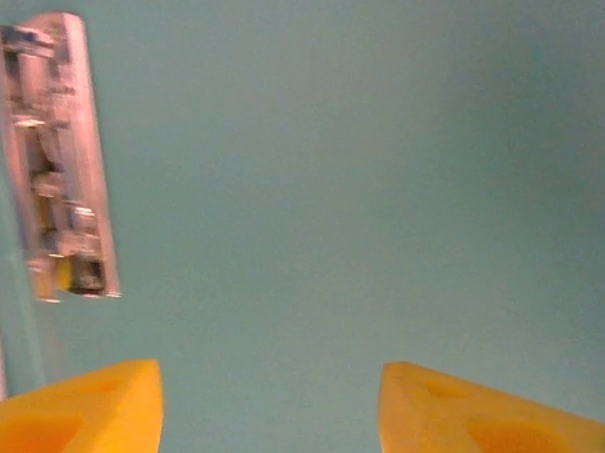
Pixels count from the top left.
### To get farther from the clip, which way should the gripper slide sideways in the camera's view, left or right?
right

### Would it be false to say the clip is to the left of the bare green leaf from the camera's view?
no

